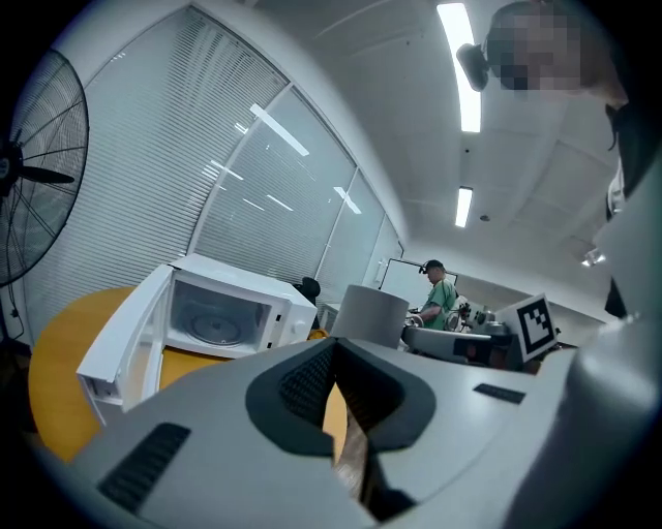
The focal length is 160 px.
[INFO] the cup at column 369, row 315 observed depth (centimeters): 15.4
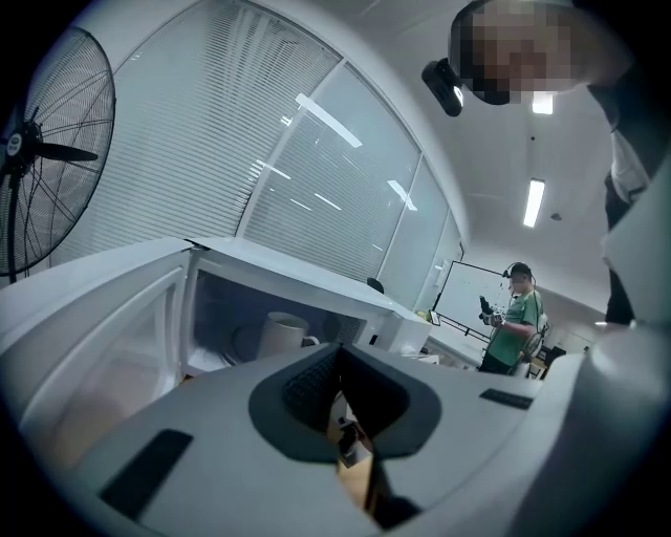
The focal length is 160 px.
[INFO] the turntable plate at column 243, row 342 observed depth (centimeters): 31.5
